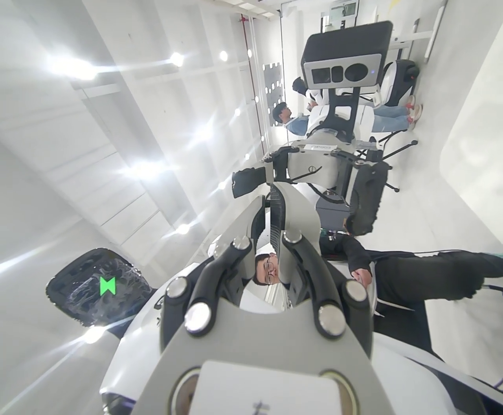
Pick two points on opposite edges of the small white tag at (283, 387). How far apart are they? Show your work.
Actual size ≈ 3.6 cm
Edges: (196, 387), (337, 387)
Size in the image = 337 - 196 = 141 px
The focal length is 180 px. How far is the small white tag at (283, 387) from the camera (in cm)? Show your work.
Distance = focal length × actual size / size in the image = 180 × 3.6 / 141 = 4.6 cm
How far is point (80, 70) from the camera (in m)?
2.641
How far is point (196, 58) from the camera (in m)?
4.059
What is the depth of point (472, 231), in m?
1.146
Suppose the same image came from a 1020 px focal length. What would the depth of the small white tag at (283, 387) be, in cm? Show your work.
Distance = focal length × actual size / size in the image = 1020 × 3.6 / 141 = 26.0 cm
